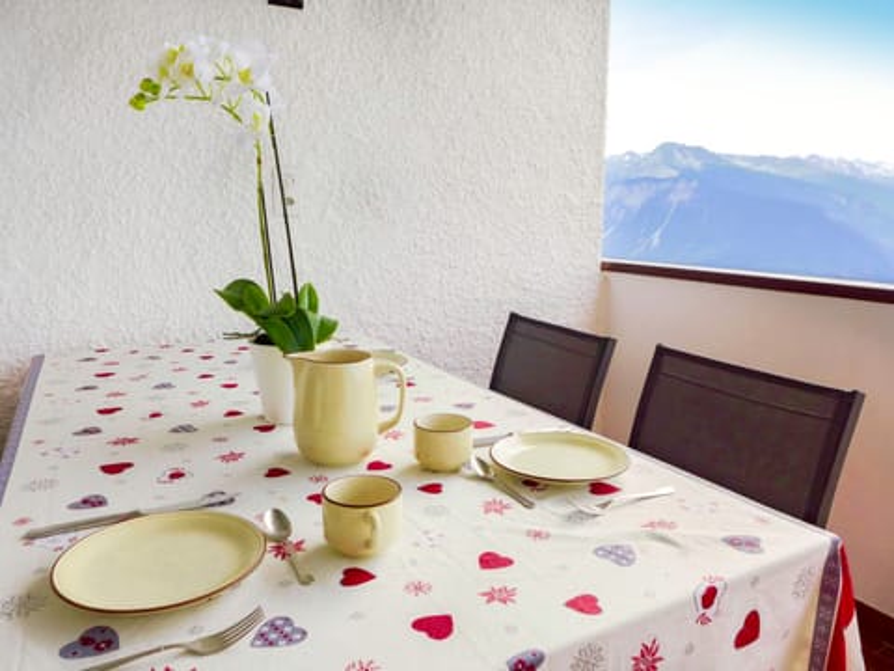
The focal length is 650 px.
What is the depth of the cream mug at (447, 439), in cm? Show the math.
Opposite edges: (444, 412), (445, 473)
Real span across the line of sight: about 8.1 cm
Span in pixels = sqrt((445 - 444)^2 + (473 - 412)^2) = 61 px
Distance = focal length * real span / span in pixels = 650 * 8.1 / 61 = 86.3 cm
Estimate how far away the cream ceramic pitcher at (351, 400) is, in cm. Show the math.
Opposite edges: (293, 407), (405, 407)
Real span across the line of sight: about 14.6 cm
Span in pixels = 405 - 293 = 112 px
Distance = focal length * real span / span in pixels = 650 * 14.6 / 112 = 84.7 cm
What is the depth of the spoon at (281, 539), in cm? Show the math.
Opposite edges: (268, 509), (305, 585)
Real span across the line of sight: about 9.0 cm
Span in pixels = sqrt((305 - 268)^2 + (585 - 509)^2) = 85 px
Distance = focal length * real span / span in pixels = 650 * 9.0 / 85 = 68.8 cm
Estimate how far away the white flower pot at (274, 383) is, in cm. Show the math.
Opposite edges: (267, 344), (284, 425)
Real span across the line of sight: about 13.1 cm
Span in pixels = sqrt((284 - 267)^2 + (425 - 344)^2) = 83 px
Distance = focal length * real span / span in pixels = 650 * 13.1 / 83 = 102.6 cm
